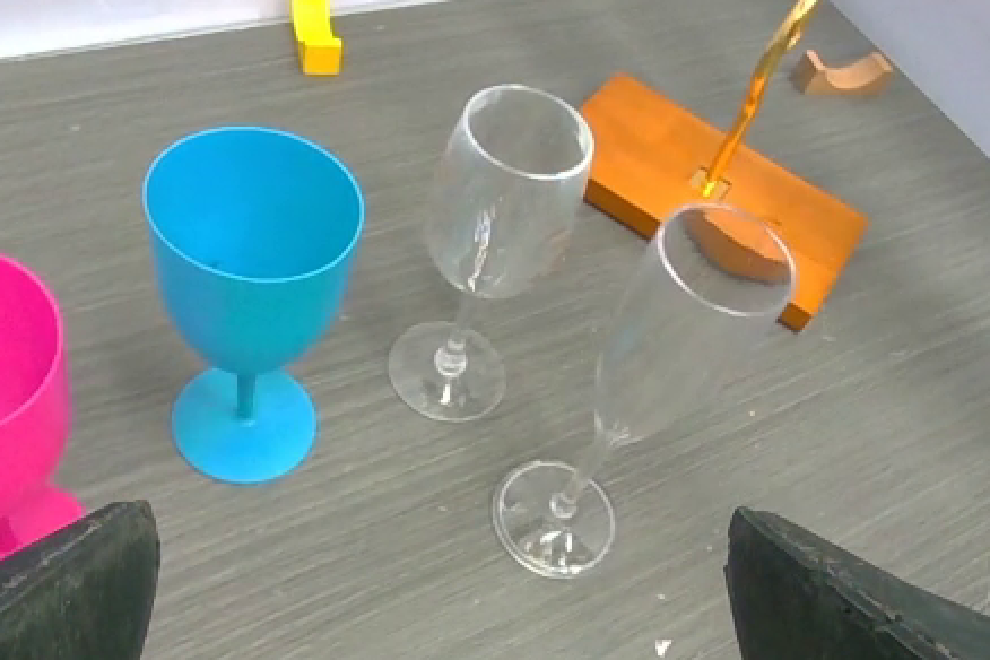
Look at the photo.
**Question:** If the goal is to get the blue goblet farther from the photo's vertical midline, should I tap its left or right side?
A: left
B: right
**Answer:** B: right

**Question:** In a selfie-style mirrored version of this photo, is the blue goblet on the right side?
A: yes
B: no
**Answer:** A: yes

